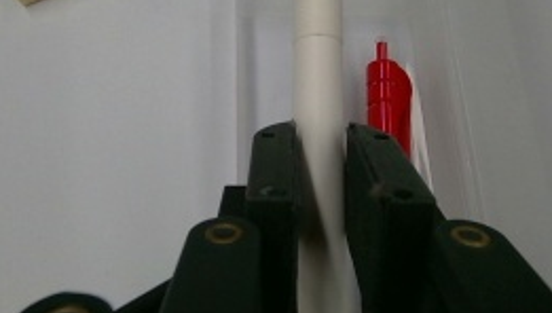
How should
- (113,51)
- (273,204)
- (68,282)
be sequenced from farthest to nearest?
(113,51) → (68,282) → (273,204)

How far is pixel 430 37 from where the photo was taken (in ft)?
0.58

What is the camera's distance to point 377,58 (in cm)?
16.5

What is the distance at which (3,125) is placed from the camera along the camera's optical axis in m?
0.16

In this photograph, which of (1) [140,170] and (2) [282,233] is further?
(1) [140,170]

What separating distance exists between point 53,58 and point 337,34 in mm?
121

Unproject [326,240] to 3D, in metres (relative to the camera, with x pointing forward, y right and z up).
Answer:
(0.090, 0.010, -0.016)

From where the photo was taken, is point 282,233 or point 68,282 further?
point 68,282

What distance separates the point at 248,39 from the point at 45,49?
76 mm

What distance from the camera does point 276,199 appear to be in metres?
0.07

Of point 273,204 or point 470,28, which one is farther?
point 470,28

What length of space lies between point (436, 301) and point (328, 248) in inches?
0.96

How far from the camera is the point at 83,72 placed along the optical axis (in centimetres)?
16.6

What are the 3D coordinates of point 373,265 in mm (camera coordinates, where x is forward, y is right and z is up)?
(75, 16, -17)

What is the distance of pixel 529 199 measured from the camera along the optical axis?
13.7cm

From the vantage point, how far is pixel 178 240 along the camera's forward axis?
15.4 centimetres

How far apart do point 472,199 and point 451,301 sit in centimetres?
10.5

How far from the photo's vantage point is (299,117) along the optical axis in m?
0.09

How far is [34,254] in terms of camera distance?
15.0cm

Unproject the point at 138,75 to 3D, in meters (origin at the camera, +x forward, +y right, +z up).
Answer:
(0.167, -0.051, 0.030)

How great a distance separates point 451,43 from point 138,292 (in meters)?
0.14

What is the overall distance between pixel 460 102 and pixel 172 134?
0.10 meters

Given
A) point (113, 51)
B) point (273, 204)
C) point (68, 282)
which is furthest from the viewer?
point (113, 51)
